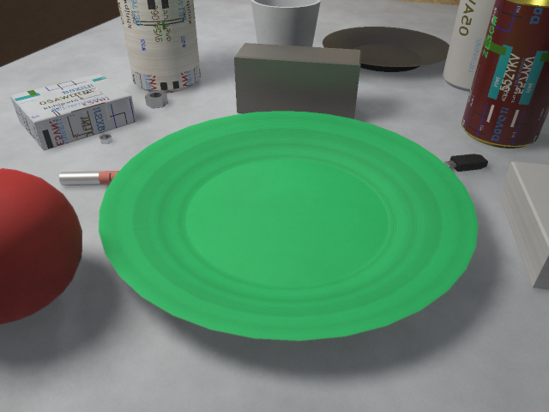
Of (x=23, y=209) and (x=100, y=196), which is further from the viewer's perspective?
(x=100, y=196)

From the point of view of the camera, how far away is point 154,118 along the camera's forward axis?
0.443 m

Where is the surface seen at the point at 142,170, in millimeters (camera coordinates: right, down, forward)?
(-97, -26, 331)

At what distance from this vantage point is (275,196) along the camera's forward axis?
33.1 cm

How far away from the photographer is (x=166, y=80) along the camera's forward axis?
477 mm

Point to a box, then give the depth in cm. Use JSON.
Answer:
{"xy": [73, 110], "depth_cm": 39.2}

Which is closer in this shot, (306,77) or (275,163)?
(275,163)

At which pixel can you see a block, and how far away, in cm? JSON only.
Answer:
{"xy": [297, 79], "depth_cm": 41.8}

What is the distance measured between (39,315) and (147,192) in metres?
0.106

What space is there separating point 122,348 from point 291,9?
1.179 feet

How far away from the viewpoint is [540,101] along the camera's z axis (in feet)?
1.204

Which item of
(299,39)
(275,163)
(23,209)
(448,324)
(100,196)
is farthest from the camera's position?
(299,39)

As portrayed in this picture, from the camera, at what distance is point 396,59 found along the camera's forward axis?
56.7 cm

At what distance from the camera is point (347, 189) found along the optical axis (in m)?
0.339

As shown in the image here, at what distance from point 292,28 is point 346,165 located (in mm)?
184

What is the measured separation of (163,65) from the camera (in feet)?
1.533

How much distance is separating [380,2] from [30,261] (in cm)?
79.3

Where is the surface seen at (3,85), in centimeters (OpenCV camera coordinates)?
(-30.5, -13.6, 50.7)

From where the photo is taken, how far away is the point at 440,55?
549 mm
